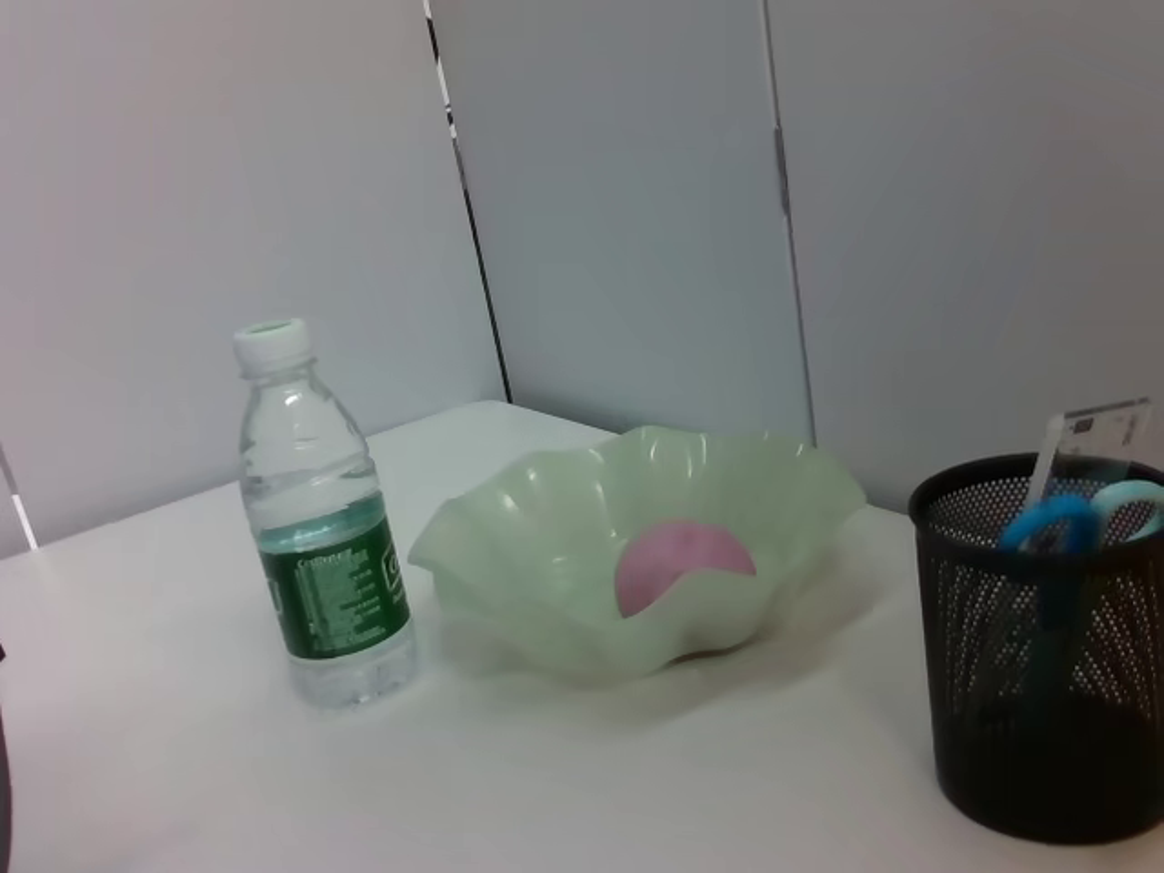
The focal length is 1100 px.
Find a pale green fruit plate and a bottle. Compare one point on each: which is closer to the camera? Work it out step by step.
Pale green fruit plate: pixel (519, 553), depth ~ 58.7 cm
Bottle: pixel (313, 499), depth ~ 48.4 cm
Compare the depths: 48.4 < 58.7
Answer: bottle
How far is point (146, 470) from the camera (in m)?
0.858
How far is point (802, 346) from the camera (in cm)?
64.3
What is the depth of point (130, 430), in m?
0.846
